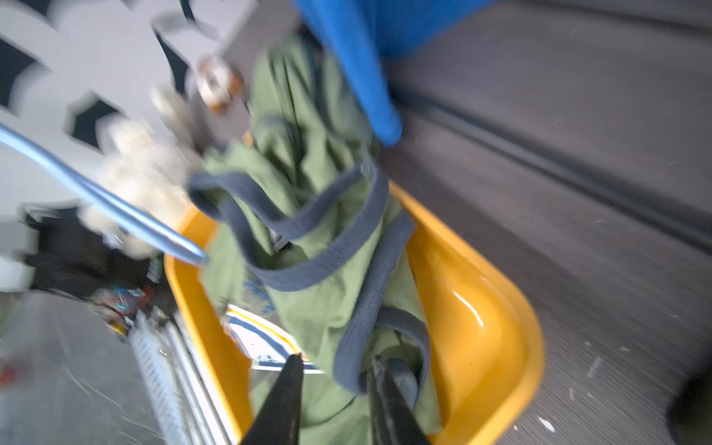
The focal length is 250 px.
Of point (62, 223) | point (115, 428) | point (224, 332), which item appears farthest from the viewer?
point (115, 428)

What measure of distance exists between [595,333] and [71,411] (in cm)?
70.5

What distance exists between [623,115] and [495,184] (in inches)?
4.61

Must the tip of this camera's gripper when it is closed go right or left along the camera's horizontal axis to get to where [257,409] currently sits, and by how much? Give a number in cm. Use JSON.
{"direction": "left", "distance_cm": 6.7}

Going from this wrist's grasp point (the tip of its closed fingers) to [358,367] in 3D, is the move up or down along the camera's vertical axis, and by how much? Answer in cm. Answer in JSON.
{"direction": "down", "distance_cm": 3.2}

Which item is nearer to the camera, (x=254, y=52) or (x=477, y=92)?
(x=477, y=92)

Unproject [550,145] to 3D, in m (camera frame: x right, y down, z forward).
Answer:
(0.202, -0.072, 0.242)

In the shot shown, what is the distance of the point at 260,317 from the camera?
196 millimetres

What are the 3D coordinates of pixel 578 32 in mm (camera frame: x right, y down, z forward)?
(245, -186, 259)

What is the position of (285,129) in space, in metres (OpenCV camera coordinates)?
(-0.051, -0.079, 0.221)

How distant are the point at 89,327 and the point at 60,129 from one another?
35.5 cm

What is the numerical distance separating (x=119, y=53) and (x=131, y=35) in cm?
4.0

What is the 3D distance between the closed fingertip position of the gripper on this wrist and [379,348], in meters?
0.098

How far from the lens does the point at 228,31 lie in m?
0.573

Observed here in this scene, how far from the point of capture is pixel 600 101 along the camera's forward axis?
0.772 feet

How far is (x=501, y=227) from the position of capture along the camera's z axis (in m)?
0.241

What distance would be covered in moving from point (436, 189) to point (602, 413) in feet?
0.691

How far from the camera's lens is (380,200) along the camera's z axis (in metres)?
0.180

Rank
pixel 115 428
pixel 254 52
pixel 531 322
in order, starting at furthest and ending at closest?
pixel 254 52 > pixel 115 428 > pixel 531 322

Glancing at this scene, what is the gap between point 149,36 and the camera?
49.1 centimetres

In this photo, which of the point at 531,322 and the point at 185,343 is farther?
the point at 185,343

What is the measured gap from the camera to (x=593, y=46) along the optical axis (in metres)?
0.250

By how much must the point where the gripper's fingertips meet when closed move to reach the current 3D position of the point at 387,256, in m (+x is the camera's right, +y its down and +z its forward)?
(0.031, -0.029, 0.085)

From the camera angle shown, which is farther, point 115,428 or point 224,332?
point 115,428

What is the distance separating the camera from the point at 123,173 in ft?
1.084

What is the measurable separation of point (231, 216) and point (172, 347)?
0.905ft

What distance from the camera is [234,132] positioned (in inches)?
17.07
